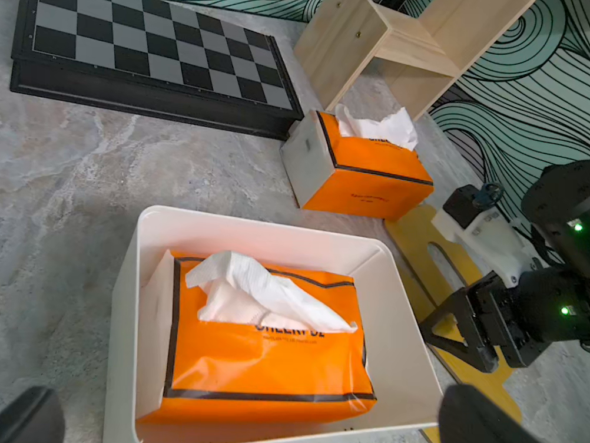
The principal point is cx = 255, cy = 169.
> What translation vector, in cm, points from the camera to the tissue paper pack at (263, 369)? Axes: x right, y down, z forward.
(0.8, 11.2, 25.1)
